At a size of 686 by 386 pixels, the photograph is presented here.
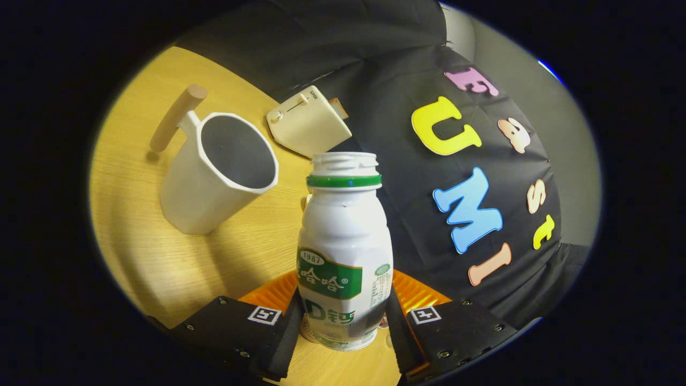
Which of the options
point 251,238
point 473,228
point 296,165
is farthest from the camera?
point 473,228

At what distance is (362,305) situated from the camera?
7.9 centimetres

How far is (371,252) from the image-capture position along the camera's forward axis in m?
0.078

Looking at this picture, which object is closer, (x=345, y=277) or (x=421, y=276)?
(x=345, y=277)

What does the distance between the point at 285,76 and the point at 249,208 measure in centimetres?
98.4

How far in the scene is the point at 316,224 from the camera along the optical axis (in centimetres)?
7.9

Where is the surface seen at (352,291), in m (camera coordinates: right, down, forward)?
(0.002, 0.051, 0.075)

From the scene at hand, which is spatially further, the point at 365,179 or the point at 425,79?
the point at 425,79

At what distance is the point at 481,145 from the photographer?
0.659m

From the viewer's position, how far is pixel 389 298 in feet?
0.302

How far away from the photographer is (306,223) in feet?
0.276

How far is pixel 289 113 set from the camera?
0.358 m

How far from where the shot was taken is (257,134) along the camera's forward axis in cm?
17.4

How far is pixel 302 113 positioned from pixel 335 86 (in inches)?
28.03

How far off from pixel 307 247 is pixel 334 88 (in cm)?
107.3

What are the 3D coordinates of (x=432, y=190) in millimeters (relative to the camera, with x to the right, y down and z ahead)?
(367, -50, 703)

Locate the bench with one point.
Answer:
[134, 241]

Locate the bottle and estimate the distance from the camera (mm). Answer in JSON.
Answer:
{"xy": [343, 252], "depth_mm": 74}

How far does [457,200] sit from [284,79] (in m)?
1.183
